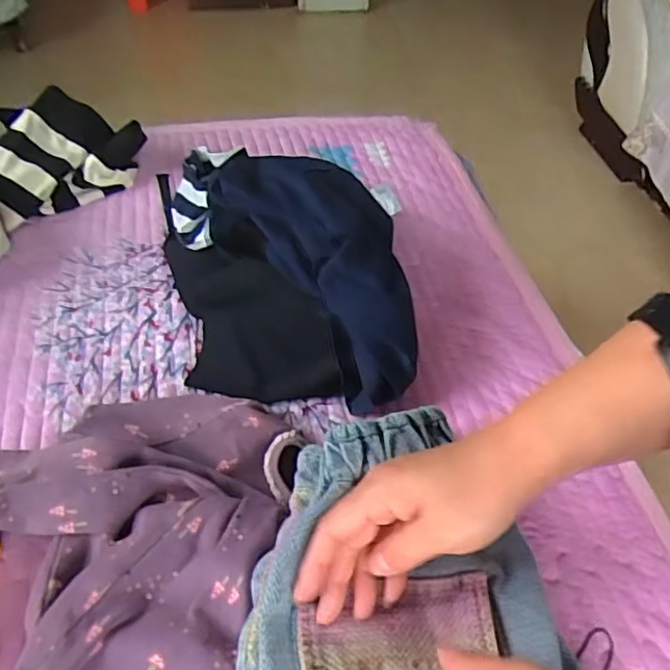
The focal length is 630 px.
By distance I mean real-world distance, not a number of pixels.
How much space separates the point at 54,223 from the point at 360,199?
0.34 meters

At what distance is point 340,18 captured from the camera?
219.8cm

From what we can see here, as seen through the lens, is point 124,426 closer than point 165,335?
Yes

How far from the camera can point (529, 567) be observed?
39.3 centimetres

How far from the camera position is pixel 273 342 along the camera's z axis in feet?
1.70

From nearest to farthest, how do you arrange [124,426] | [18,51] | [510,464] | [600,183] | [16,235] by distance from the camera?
[510,464]
[124,426]
[16,235]
[600,183]
[18,51]

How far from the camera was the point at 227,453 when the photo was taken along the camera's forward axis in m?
0.47

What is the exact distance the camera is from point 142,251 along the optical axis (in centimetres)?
63.7

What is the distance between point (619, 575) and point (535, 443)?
18.5cm

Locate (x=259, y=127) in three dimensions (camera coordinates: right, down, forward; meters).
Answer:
(-0.095, -0.260, 0.790)

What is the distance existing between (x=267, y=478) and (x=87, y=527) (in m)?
0.12

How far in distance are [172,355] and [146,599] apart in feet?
0.69

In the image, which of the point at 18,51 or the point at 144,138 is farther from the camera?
the point at 18,51

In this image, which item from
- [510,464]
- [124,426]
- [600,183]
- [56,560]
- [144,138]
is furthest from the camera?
[600,183]

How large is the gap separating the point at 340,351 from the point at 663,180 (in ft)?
4.02

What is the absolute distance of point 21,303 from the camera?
23.01 inches

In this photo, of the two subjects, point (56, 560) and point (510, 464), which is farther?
point (56, 560)

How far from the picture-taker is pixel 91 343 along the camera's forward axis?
54.8 centimetres

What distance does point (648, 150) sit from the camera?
1466 millimetres

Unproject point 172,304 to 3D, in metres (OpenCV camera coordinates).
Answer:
(-0.151, -0.028, 0.583)

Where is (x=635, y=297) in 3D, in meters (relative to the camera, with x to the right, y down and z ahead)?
(0.692, -0.088, 1.453)

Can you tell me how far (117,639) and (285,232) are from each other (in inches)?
12.09

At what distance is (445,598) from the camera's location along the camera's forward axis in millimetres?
381
